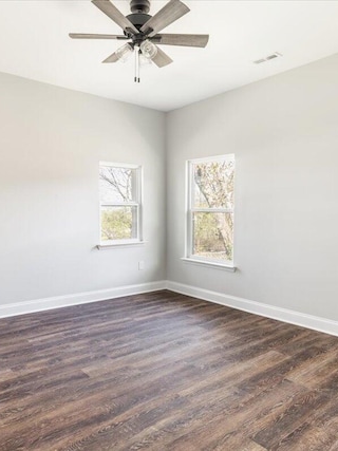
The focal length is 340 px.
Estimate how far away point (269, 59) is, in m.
3.453
